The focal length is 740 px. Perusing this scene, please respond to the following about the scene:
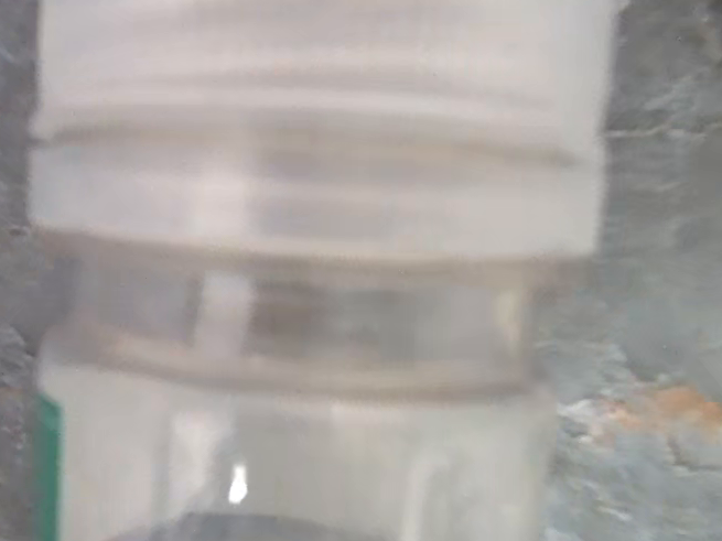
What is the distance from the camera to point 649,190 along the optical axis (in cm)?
14.1

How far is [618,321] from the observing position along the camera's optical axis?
0.140 m

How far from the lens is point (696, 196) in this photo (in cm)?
14.4

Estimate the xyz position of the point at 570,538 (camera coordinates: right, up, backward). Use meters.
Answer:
(0.037, -0.046, -0.139)

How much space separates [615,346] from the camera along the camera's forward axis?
140 millimetres

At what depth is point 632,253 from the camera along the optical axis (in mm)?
141

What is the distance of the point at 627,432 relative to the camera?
141mm

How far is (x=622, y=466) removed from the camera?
0.142m

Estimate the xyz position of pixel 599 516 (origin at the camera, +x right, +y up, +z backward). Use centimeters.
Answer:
(4.2, -4.2, -14.0)

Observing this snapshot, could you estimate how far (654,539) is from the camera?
0.144m

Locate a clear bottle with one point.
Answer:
(292, 434)
